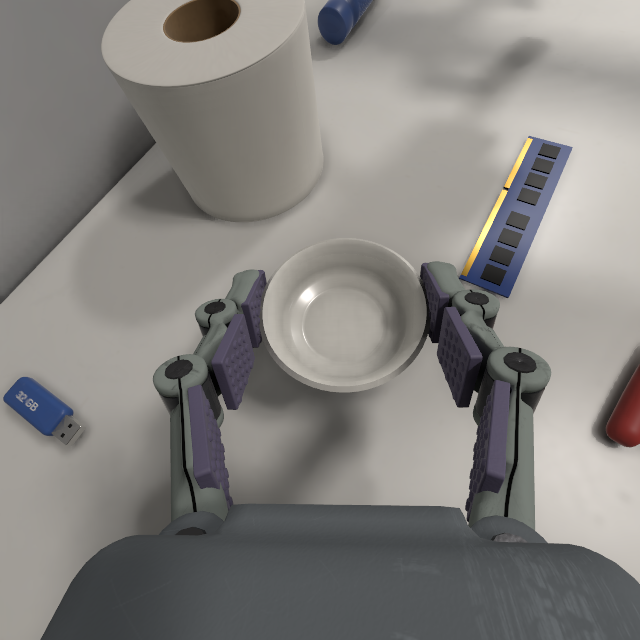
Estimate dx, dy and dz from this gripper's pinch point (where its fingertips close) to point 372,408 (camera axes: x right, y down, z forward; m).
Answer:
(0.020, 0.055, 0.045)

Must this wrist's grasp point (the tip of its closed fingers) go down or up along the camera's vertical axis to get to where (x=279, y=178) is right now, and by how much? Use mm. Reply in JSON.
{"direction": "up", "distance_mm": 86}

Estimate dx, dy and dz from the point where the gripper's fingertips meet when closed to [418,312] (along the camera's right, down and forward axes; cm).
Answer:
(3.0, 0.3, -0.4)

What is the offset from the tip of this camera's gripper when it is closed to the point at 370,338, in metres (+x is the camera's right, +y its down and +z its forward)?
(0.013, 0.014, 0.009)

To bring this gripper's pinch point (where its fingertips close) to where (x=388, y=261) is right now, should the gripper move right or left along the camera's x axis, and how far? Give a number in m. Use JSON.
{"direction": "right", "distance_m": 0.021}

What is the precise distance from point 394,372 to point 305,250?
6.6cm

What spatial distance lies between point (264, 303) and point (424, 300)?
0.065m

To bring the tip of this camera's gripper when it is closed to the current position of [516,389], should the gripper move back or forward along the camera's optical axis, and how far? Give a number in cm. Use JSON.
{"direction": "back", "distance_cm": 5.6}

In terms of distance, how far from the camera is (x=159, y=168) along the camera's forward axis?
0.279m

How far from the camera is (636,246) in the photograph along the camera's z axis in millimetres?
205

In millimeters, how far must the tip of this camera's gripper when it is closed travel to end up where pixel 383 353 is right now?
27

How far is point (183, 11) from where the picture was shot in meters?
0.188

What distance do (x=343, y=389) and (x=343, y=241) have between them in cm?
6.6

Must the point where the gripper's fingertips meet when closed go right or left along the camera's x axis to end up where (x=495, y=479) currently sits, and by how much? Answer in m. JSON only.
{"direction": "right", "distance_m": 0.025}

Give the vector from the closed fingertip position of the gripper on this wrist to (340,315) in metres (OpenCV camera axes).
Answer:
(0.000, 0.004, 0.015)

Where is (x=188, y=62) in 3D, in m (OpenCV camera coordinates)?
(-0.064, -0.125, 0.163)

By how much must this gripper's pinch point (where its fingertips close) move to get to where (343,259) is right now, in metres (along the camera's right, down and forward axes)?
(0.002, -0.022, 0.016)

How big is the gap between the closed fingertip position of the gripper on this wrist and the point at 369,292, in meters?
0.024

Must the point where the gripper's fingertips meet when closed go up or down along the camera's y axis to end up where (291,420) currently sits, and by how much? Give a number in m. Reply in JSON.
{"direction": "down", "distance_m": 0.062}

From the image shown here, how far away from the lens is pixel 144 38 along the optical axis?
0.176 meters
